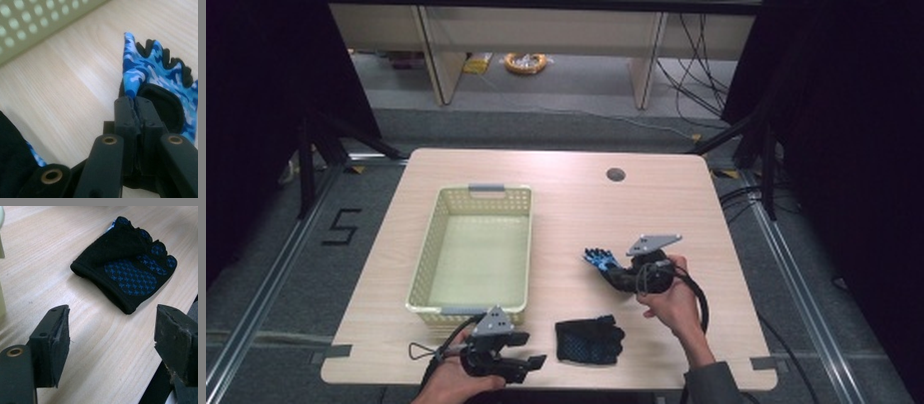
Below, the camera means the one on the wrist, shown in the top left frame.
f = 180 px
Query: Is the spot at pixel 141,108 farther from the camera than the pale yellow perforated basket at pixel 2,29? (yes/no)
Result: No
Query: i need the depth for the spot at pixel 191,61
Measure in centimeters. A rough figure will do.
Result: Depth: 19 centimeters.
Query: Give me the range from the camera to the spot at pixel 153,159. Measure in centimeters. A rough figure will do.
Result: About 7 centimeters.
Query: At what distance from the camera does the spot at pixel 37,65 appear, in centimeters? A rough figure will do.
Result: Roughly 22 centimeters from the viewpoint.
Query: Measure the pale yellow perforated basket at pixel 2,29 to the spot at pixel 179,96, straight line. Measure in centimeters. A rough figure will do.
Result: That's roughly 19 centimeters.
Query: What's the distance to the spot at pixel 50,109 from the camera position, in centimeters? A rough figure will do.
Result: Looks like 19 centimeters.
